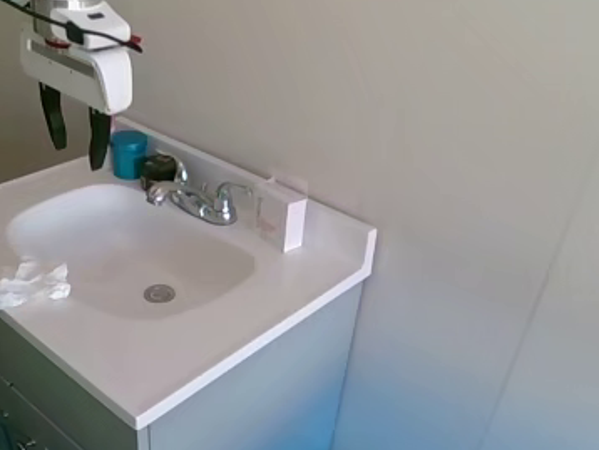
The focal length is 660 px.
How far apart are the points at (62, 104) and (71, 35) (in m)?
0.16
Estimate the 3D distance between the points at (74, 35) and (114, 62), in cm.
5.4
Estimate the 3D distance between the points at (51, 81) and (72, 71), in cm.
5.7
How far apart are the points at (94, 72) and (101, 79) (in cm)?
2.3
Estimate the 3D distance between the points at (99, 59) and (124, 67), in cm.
3.6
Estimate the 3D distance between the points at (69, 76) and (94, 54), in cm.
7.8
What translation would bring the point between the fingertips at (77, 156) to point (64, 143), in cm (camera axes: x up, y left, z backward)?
2.4, 2.4, -2.1
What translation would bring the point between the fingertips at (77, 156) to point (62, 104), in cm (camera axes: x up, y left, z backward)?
7.1, 1.9, 1.0
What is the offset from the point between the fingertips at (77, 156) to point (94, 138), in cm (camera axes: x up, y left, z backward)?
1.1, -3.7, 6.4
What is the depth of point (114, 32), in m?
0.78
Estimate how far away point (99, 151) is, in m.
0.90
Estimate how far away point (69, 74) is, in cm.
84.3
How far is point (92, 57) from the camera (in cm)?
78.5
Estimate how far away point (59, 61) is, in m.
0.85
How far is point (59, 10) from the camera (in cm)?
77.7
